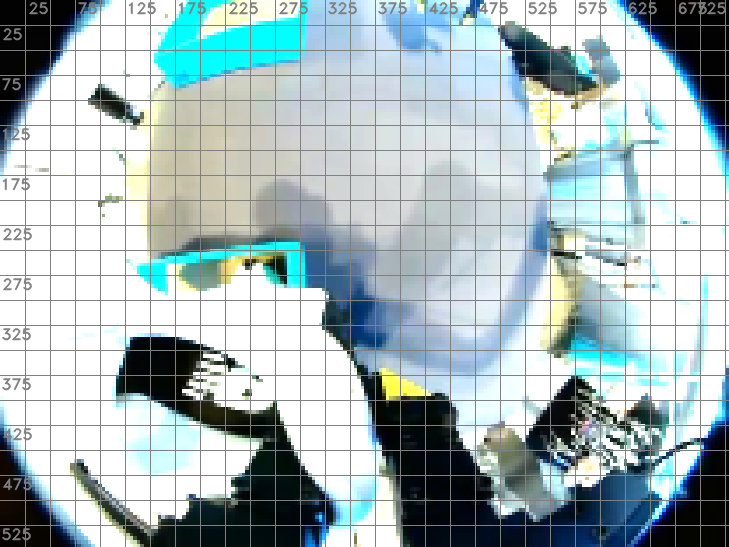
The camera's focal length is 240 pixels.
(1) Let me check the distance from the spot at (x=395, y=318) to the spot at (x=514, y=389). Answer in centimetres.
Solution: Roughly 51.3 cm in a straight line.
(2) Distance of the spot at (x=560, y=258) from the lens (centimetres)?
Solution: The depth is 111.9 cm.
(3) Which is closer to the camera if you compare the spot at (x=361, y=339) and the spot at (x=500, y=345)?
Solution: That would be the spot at (x=361, y=339).
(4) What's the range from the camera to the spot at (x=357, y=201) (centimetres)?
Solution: Depth: 41.8 cm.
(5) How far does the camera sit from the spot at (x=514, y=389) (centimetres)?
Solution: The spot at (x=514, y=389) sits about 59.7 cm away.
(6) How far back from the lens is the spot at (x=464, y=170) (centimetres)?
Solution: Roughly 44.6 cm.
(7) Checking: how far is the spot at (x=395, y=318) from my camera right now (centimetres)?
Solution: About 46.9 cm from the camera.
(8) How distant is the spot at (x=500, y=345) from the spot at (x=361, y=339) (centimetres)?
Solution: Looks like 37.9 cm.
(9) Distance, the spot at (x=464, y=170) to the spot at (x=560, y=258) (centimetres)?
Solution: Straight line: 122.1 cm.
